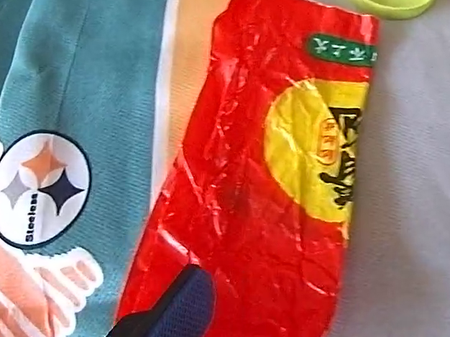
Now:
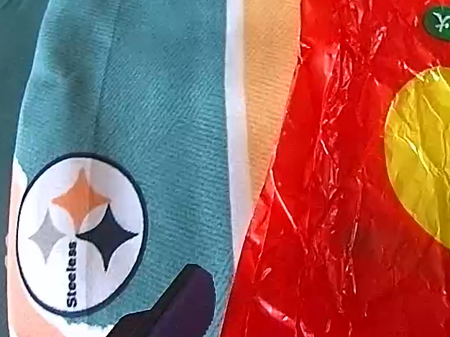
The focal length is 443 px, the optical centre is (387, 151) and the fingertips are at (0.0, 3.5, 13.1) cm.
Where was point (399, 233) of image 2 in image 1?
[269, 195]
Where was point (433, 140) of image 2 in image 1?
[301, 131]
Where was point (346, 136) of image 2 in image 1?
[238, 125]
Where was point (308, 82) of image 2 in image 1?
[212, 84]
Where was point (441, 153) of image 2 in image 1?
[306, 140]
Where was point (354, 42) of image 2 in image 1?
[250, 58]
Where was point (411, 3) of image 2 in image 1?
[297, 31]
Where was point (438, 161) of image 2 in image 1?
[303, 146]
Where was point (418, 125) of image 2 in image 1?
[291, 119]
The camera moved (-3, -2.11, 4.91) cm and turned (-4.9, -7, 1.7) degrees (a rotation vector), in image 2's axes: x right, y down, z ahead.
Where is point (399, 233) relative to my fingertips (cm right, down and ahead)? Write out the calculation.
Same point in image 1: (269, 195)
Lens distortion: small
With the camera's turn undone = (269, 195) rotated by (4.9, 7, -1.7) degrees = (327, 159)
Disparity in y = 159 - 233 = -74 px
Pixels from centre = 159 - 151 = 8 px
Depth = (focal length * move down - pixels from centre * move ahead) / disparity = (443 * (-2.11) - 8 * 4.91) / (-74) = (-934.73 - 39.28) / (-74) = -974.01 / (-74) = 13.2 cm
Right of the camera = (x - centre x) * depth / focal length = (399 - 387) * 13.2 / 443 = 0.4 cm
Down from the camera = (y - centre y) * depth / focal length = (233 - 151) * 13.2 / 443 = 2.4 cm
From the fingertips = (right, down, depth) - fingertips = (0.4, 2.4, 13.2) - (0.0, 3.5, 13.1) = (0.4, -1.1, 0.1) cm
Between the fingers? yes
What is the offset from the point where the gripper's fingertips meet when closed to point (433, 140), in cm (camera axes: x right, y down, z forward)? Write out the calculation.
Same point in image 1: (301, 131)
Lens distortion: small
With the camera's turn undone = (301, 131) rotated by (4.9, 7, -1.7) degrees = (355, 95)
Disparity in x = 355 - 433 = -78 px
Pixels from centre = 355 - 387 = -32 px
Depth = (focal length * move right - pixels from centre * move ahead) / disparity = (443 * (-3) - (-32) * 4.91) / (-78) = (-1329 - (-157.12)) / (-78) = -1171.88 / (-78) = 15.0 cm
Right of the camera = (x - centre x) * depth / focal length = (433 - 387) * 15.0 / 443 = 1.6 cm
Down from the camera = (y - centre y) * depth / focal length = (140 - 151) * 15.0 / 443 = -0.4 cm
From the fingertips = (right, down, depth) - fingertips = (1.6, -0.4, 15.0) - (0.0, 3.5, 13.1) = (1.6, -3.9, 1.9) cm
Between the fingers? no
